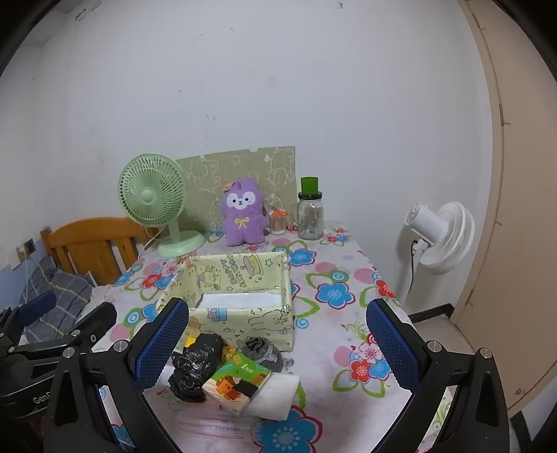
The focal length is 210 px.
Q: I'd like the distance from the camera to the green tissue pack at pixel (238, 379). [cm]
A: 21 cm
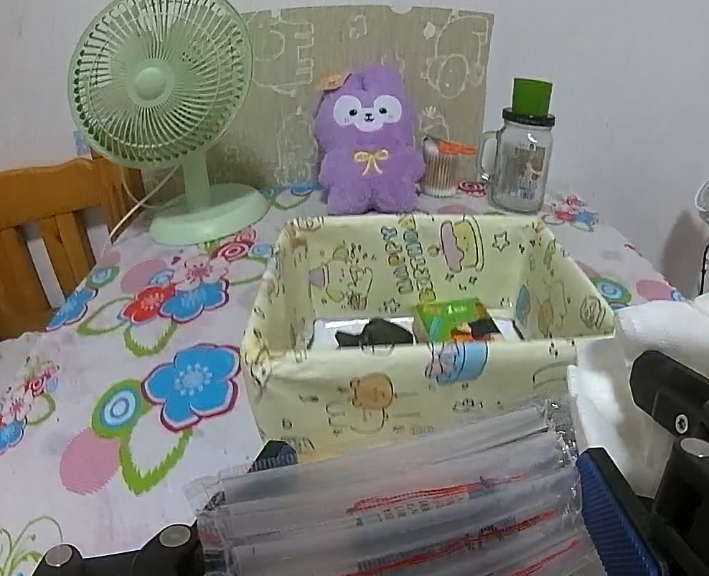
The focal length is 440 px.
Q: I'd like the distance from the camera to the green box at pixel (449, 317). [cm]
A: 31 cm
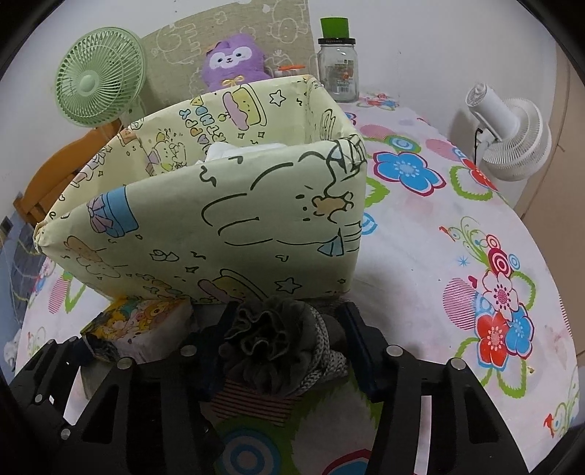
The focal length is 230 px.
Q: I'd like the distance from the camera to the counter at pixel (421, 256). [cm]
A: 14 cm
